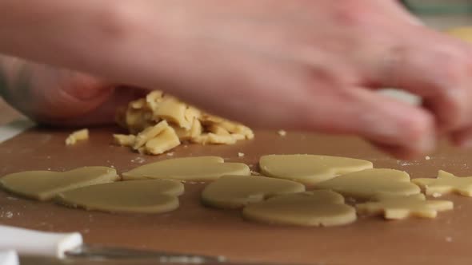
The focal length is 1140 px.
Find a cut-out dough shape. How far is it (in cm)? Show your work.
Position in the image: (188, 169)
Opposite edges: (122, 174), (247, 166)
Apparent size = √((247 − 122)² + (174 − 166)²) = 125 px
Physical size ≈ 6.8 cm
Distance = focal length × physical size ÷ apparent size = 1140 × 6.8 ÷ 125 = 62.0 cm
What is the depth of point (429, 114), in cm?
47.9
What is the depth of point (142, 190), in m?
0.579
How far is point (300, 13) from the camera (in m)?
0.481
